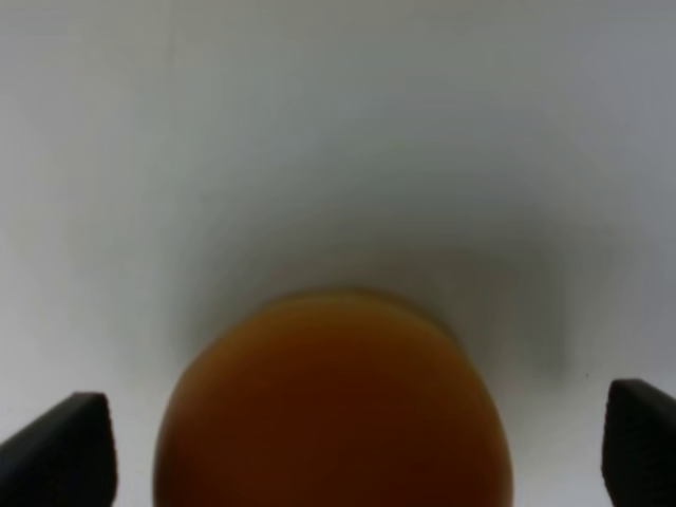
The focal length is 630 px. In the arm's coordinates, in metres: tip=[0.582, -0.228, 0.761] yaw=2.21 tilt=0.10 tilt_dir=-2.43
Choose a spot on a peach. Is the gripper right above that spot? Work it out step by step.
Peach: pixel (333, 408)
Where the gripper would land: (360, 421)
Gap right in the picture ~ -0.005 m
Gap up in the picture ~ 0.007 m
Picture right, in the arm's axes = (cos(yaw), sin(yaw)) = (cos(2.21), sin(2.21)) = (-0.597, 0.803)
Picture up, in the arm's axes = (-sin(yaw), cos(yaw)) = (-0.803, -0.597)
Move = gap right * picture right + gap up * picture up = -0.005 * (-0.597, 0.803) + 0.007 * (-0.803, -0.597) = (-0.003, -0.008) m
Goal = tip + move = (0.582, -0.228) + (-0.003, -0.008) = (0.579, -0.236) m
Length of the move = sqrt((-0.003)**2 + (-0.008)**2) = 0.009 m
Lined up (within 0.02 m)? 0.009 < 0.02, so yes
